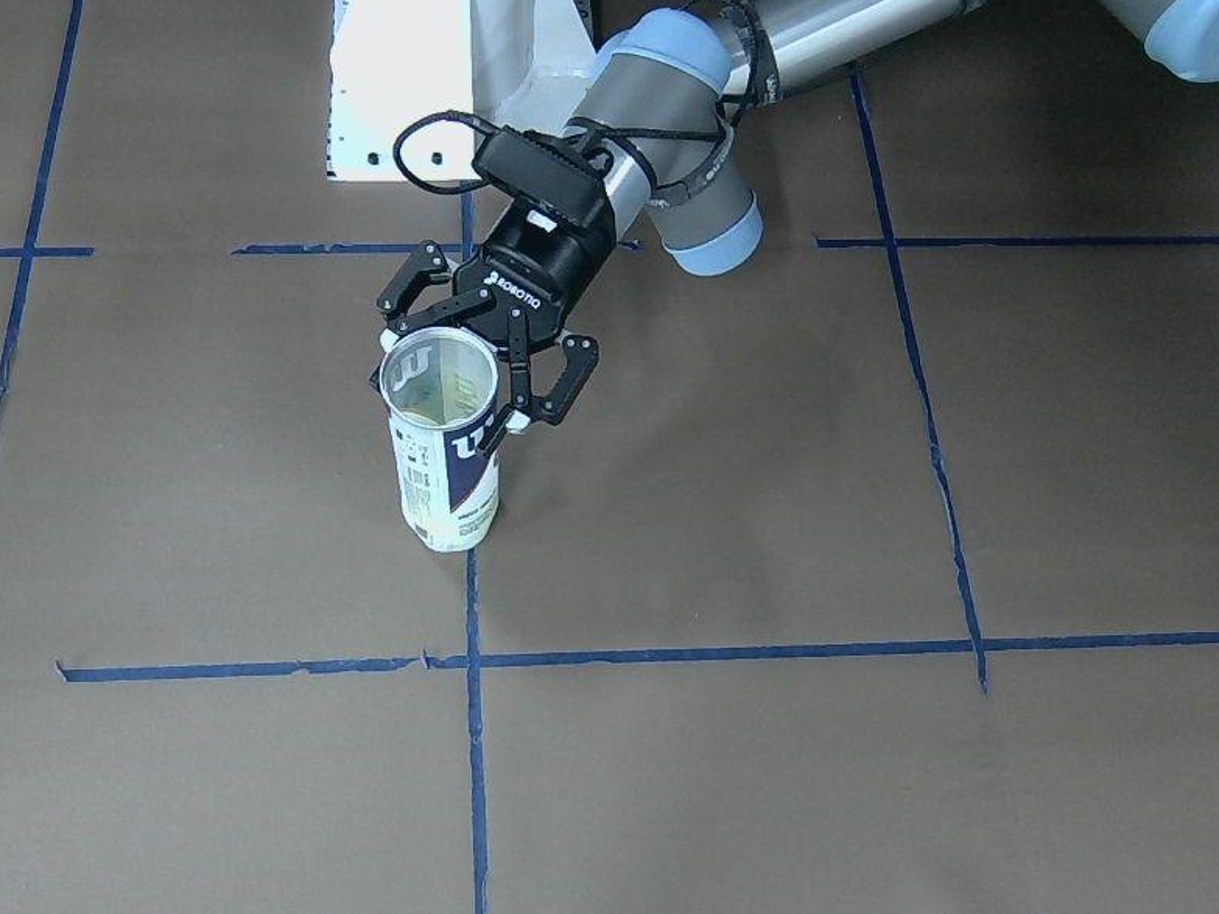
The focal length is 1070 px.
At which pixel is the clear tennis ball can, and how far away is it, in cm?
(439, 383), 76.4 cm
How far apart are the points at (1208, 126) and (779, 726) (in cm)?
80.7
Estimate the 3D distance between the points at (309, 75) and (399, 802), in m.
0.722
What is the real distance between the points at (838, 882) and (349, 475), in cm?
49.5
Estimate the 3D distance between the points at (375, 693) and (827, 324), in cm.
52.1
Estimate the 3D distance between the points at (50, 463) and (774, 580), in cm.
60.2
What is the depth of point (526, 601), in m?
0.854
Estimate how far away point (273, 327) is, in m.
0.954
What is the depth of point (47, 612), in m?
0.837
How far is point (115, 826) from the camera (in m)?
0.773
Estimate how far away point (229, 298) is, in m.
0.961
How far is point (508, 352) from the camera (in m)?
0.708
